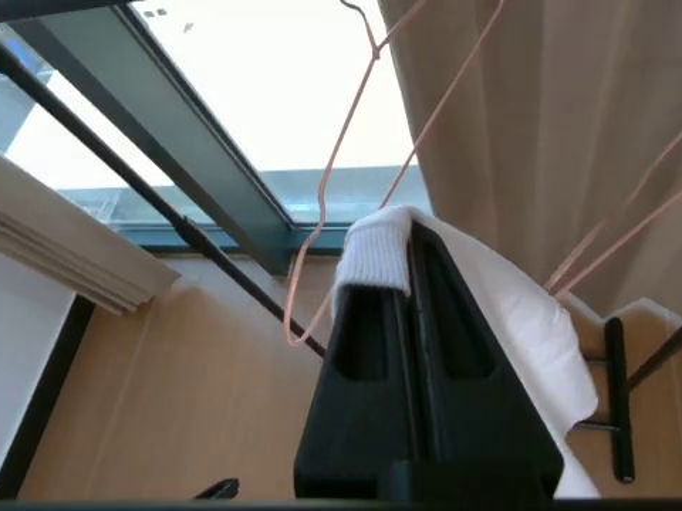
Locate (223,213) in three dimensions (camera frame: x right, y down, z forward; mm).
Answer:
(-307, -111, 1250)

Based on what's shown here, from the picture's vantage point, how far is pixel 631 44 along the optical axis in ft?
1.66

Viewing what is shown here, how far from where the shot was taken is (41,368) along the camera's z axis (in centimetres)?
160.3

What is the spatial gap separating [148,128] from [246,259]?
28.35 inches

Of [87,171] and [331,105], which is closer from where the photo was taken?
[331,105]

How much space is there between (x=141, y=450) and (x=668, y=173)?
5.061ft

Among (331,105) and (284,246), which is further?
(284,246)

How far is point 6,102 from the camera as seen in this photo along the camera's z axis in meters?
1.27

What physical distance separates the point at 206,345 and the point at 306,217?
0.54m

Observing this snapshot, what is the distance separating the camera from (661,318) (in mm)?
1155

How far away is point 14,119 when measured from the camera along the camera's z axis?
1299mm

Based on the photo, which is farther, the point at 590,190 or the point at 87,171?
the point at 87,171

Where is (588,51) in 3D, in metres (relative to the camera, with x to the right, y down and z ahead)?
(0.288, -0.236, 0.519)

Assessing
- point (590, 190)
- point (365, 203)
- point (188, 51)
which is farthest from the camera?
point (365, 203)

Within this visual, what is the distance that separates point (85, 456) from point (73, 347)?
39.3 cm

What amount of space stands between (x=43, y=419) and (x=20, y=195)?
2.652 feet

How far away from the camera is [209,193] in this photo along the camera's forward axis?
3.903 feet

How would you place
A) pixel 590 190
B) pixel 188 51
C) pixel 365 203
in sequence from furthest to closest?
1. pixel 365 203
2. pixel 188 51
3. pixel 590 190

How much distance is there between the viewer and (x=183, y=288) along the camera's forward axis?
5.594ft

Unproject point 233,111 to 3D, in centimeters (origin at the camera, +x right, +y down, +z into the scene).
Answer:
(-25.5, -34.6, 113.0)

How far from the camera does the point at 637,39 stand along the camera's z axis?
50.0 centimetres

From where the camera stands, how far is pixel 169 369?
5.126ft

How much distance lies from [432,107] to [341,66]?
354mm
